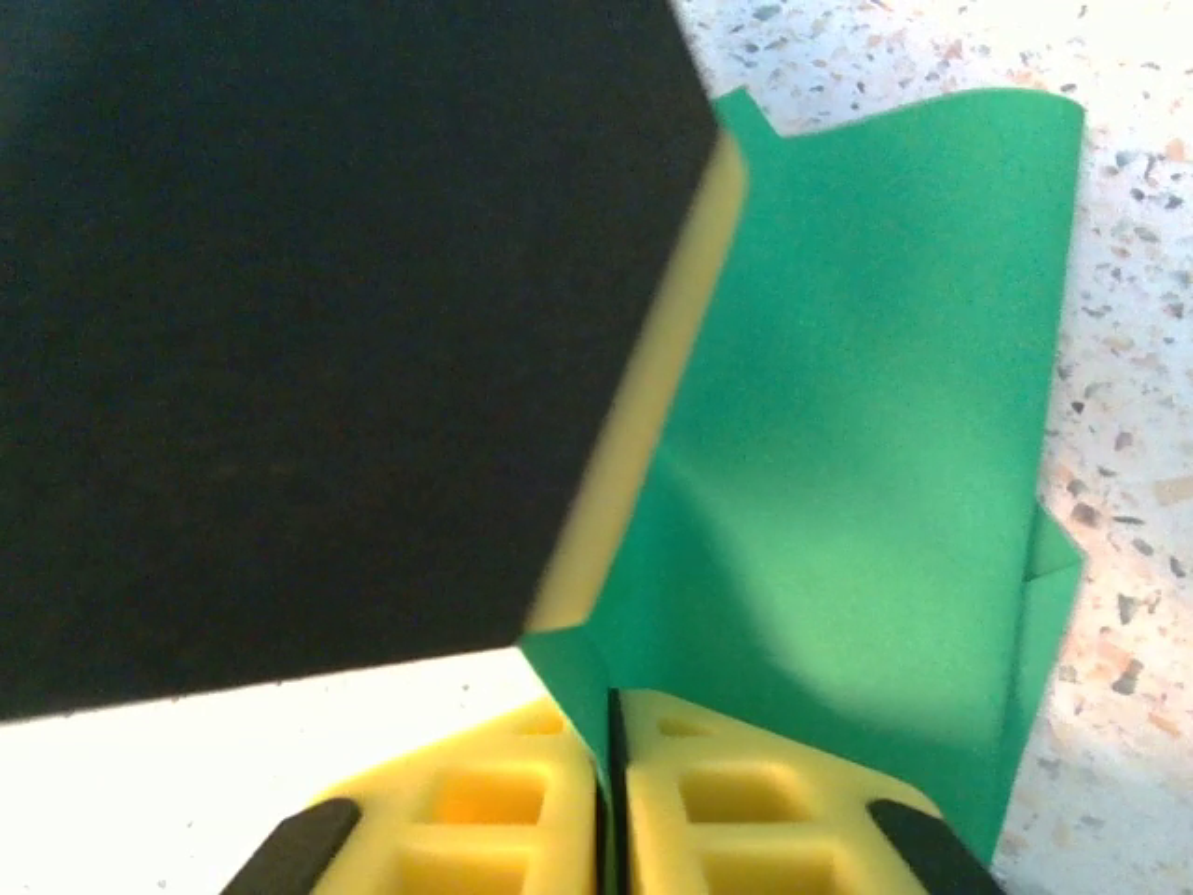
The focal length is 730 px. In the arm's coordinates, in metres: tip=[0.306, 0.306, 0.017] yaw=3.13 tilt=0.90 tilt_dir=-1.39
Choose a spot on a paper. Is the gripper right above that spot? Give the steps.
Paper: at (877, 429)
Going straight down, the gripper lands at: (610, 726)
Offset right in the picture ~ 0.039 m
Offset up in the picture ~ 0.039 m
Picture right, in the arm's axes = (cos(yaw), sin(yaw)) = (cos(3.13), sin(3.13)) = (-1.000, 0.012)
Picture up, in the arm's axes = (-sin(yaw), cos(yaw)) = (-0.012, -1.000)
Move = offset right * picture right + offset up * picture up = 0.039 * (-1.000, 0.012) + 0.039 * (-0.012, -1.000) = (-0.039, -0.039) m
New position = tip + move = (0.306, 0.306) + (-0.039, -0.039) = (0.267, 0.267) m
Distance to move = sqrt((-0.039)**2 + (-0.039)**2) = 0.055 m
Lined up (within 0.02 m)? 0.055 >= 0.02, so no
